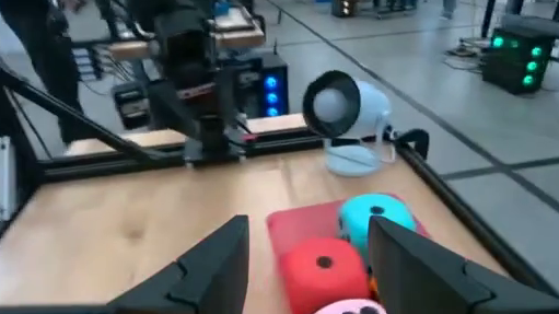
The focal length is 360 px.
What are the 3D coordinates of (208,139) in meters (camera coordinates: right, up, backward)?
(-0.141, 0.035, -0.712)

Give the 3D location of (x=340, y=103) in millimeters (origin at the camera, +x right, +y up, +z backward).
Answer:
(101, 88, -590)

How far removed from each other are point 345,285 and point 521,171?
215.2cm

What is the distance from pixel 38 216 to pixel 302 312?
20.35 inches

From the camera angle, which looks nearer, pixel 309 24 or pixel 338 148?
pixel 338 148

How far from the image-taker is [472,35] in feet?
14.52

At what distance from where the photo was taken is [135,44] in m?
1.77

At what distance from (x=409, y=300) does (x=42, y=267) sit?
1.886 feet

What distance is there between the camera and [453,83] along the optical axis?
3.32 metres

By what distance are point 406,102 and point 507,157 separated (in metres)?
1.01

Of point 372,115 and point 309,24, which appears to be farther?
point 309,24

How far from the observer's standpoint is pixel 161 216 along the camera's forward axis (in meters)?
0.59

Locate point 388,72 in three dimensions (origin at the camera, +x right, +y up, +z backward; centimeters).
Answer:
(113.3, 87.0, -370.9)

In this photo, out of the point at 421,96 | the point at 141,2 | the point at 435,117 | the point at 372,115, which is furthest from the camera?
the point at 421,96

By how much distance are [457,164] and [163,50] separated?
6.904 ft

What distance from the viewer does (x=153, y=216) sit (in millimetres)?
587

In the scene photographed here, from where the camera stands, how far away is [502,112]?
273.9cm

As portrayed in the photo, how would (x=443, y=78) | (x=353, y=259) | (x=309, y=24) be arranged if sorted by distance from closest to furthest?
(x=353, y=259) < (x=443, y=78) < (x=309, y=24)

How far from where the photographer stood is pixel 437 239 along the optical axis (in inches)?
19.64

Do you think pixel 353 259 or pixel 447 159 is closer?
pixel 353 259

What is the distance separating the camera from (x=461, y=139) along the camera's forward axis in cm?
240.1

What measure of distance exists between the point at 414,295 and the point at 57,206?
0.70 m

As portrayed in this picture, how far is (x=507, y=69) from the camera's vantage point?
3058mm
